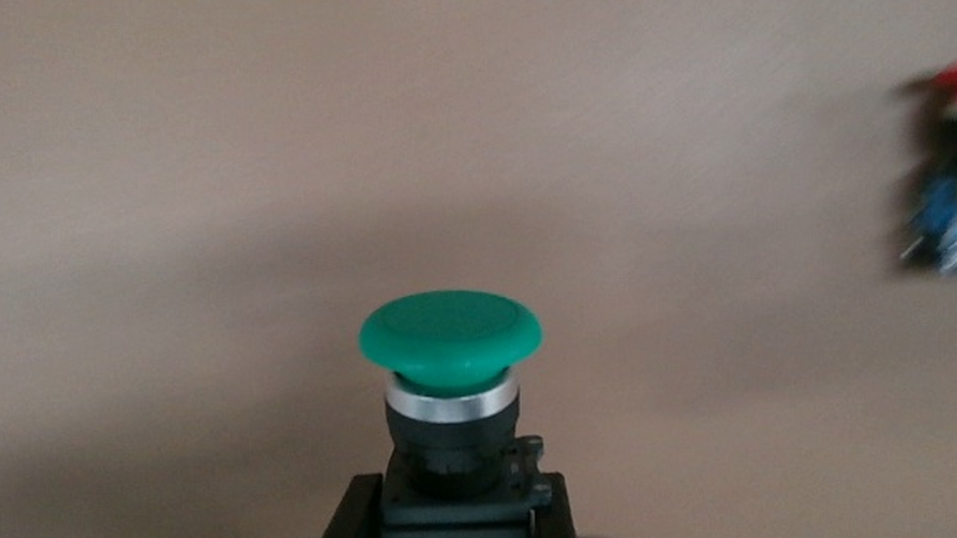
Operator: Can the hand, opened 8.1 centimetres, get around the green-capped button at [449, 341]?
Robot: yes
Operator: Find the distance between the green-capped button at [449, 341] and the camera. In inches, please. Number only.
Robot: 5.2
